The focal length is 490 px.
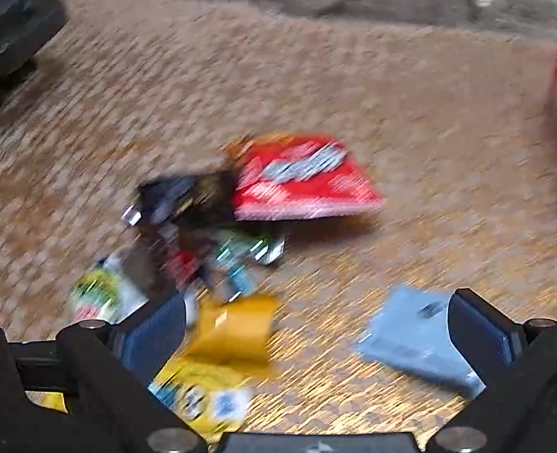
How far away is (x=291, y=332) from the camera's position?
308 mm

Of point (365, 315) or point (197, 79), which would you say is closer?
point (365, 315)

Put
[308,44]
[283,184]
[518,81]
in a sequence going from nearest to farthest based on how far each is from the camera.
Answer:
[283,184], [518,81], [308,44]

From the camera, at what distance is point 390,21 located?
3.417 ft

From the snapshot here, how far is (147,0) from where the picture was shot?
0.679m

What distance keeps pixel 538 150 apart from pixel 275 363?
31.6cm

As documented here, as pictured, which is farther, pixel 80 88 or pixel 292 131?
pixel 80 88

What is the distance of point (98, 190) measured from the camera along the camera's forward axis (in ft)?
1.317

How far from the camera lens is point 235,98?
1.583 feet

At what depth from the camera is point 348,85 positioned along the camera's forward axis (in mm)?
492

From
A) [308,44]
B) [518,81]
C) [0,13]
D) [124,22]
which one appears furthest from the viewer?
[124,22]

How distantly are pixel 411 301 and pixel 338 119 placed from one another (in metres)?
0.209

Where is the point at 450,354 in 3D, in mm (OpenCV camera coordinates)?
(99, 76, 269)

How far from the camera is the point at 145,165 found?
1.381 feet

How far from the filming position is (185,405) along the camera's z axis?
26.6cm

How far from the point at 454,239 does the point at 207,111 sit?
10.41 inches

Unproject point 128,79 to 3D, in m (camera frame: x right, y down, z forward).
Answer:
(-0.172, -0.161, 0.519)

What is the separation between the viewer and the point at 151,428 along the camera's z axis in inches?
2.68

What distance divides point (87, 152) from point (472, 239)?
0.347 m

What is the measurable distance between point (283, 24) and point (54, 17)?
288 mm

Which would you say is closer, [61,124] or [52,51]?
[61,124]

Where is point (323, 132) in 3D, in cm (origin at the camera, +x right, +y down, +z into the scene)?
(4.0, -8.5, 44.0)

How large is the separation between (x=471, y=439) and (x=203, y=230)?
28.0 cm
